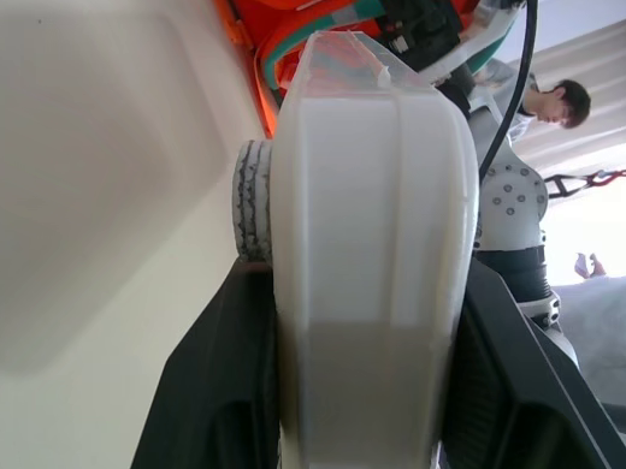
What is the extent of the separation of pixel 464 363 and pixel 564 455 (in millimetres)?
15

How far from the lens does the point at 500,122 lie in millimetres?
301

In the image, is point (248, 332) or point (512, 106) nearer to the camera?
point (248, 332)

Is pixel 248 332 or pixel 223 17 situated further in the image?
pixel 223 17

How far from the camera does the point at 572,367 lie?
0.199ft

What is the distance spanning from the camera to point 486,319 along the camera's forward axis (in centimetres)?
6.3

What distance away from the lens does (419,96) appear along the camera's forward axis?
0.060 metres

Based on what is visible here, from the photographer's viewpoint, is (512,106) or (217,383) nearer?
(217,383)

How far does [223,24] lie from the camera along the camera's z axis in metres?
0.353

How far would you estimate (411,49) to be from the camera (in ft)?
0.920

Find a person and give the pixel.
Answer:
(554, 100)

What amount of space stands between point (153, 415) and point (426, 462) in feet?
0.137

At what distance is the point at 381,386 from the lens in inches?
2.54

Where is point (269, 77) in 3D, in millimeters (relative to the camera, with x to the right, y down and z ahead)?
(-36, -127, 382)

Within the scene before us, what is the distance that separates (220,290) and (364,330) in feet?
0.076

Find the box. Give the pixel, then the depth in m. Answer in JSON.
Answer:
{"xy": [366, 295], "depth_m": 0.060}

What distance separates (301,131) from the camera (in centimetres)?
5.8

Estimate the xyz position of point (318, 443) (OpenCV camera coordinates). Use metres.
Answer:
(0.001, 0.030, 0.070)

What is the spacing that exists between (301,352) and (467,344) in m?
0.022
